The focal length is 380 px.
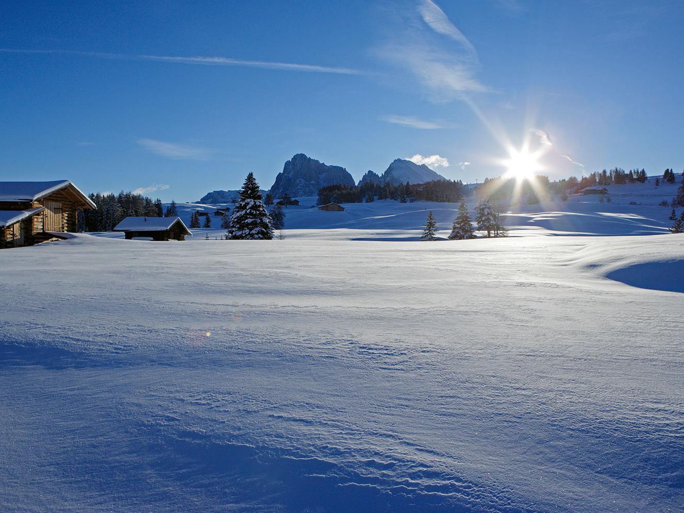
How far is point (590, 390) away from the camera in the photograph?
2.55 metres

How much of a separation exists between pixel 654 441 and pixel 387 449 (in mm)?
1409

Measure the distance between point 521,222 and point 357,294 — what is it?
63.4 meters

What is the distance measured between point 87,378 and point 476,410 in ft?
8.85

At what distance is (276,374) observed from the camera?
276cm

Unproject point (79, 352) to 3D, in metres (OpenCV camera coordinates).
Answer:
(-2.21, 0.81, 3.12)

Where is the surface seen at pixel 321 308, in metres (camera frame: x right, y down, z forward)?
(-0.26, 0.63, 4.56)

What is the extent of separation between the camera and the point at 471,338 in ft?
11.6

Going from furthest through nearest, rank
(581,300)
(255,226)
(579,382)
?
(255,226)
(581,300)
(579,382)

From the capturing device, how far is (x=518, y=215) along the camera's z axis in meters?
69.6

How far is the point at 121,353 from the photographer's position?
3098 mm

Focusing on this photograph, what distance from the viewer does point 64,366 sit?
2882mm

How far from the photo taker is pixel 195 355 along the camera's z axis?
3.08 m

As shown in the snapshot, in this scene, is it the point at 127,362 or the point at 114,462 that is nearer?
the point at 114,462

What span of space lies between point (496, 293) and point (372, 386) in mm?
3732

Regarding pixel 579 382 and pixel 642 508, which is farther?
pixel 579 382

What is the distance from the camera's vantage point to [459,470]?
1827mm

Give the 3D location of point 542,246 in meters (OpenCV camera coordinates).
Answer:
(8.18, -0.41, 15.60)

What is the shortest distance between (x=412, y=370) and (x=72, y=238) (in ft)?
73.0

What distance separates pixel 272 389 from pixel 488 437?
4.44 ft

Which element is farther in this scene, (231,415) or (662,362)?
(662,362)

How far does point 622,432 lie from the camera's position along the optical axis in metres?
2.10

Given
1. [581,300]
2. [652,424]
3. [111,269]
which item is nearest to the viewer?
[652,424]
